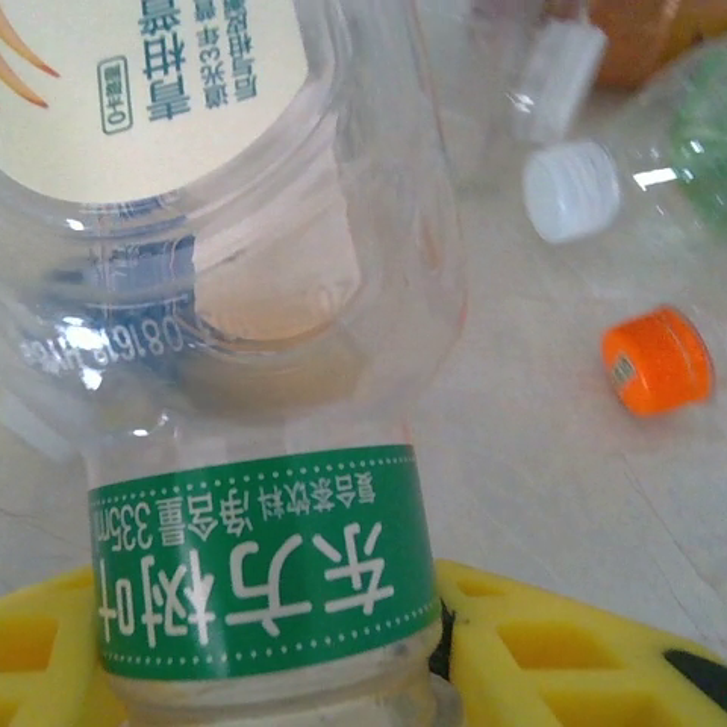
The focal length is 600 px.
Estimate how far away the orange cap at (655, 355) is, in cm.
18.0
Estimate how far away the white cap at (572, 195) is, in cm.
20.0
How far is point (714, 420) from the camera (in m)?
0.190
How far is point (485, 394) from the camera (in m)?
0.210
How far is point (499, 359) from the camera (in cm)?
21.5
